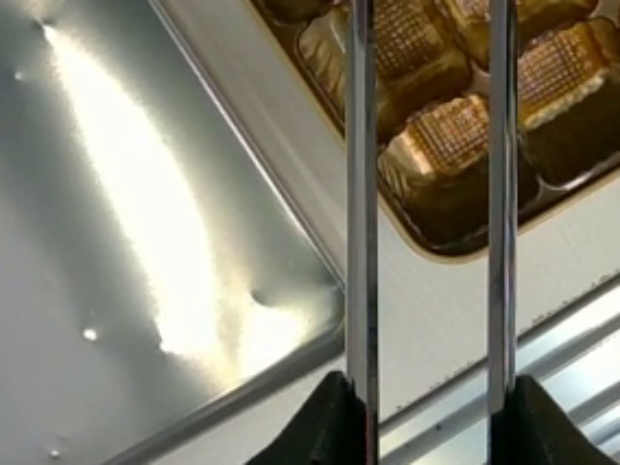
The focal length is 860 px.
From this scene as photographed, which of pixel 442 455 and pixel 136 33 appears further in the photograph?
pixel 442 455

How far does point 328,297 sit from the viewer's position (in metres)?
0.340

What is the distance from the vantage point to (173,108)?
1.044ft

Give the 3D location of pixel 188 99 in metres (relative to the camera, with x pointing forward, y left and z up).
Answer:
(0.317, 0.041, 0.046)

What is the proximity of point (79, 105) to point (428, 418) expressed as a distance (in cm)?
18.2

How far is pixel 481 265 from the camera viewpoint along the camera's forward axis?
33.4 cm

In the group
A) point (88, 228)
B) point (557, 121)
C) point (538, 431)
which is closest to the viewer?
point (538, 431)

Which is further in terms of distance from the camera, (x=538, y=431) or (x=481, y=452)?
(x=481, y=452)

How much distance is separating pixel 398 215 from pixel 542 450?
0.562ft

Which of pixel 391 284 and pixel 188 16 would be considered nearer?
pixel 188 16

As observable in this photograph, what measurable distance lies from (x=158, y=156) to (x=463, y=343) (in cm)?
13.9

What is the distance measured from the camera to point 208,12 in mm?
307

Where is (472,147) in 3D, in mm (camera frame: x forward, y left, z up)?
(295, -56, 29)

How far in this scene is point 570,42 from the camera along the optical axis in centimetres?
28.0

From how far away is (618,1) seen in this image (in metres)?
0.242

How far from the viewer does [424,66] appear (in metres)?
0.274

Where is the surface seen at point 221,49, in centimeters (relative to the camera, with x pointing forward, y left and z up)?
(31.1, 2.9, 6.3)

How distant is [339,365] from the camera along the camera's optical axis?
0.349m

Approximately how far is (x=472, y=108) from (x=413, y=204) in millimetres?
38

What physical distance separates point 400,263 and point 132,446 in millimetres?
137

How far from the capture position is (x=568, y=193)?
26.5cm

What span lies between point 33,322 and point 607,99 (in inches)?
9.06

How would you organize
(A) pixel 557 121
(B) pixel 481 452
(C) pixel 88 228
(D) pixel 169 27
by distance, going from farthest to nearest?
(B) pixel 481 452 > (C) pixel 88 228 > (D) pixel 169 27 > (A) pixel 557 121
